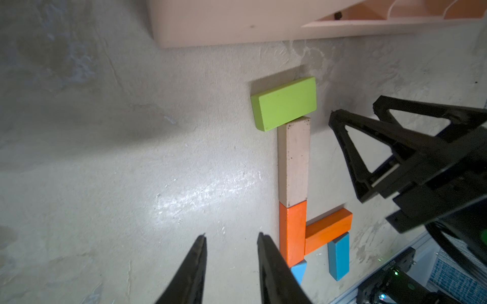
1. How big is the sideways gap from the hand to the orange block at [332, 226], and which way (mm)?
Right: 131 millimeters.
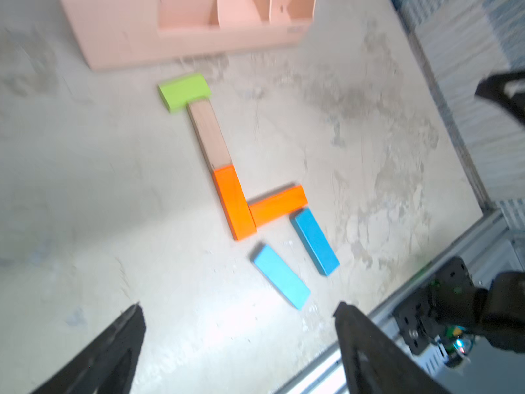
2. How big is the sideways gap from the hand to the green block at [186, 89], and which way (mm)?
Left: 78 millimeters.
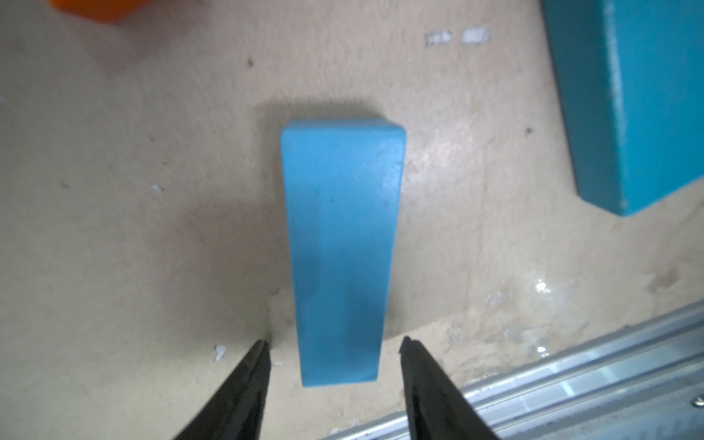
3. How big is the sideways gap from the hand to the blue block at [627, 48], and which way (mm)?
Right: 59 millimeters.
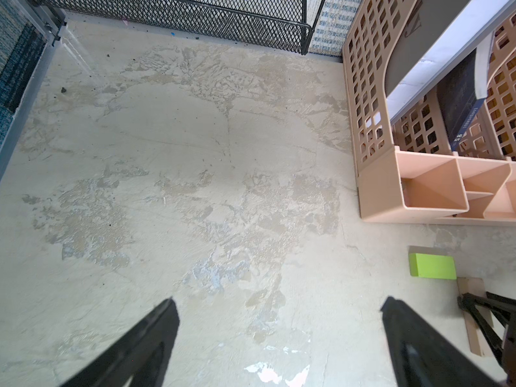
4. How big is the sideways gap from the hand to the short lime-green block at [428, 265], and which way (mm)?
Right: 194 millimeters.
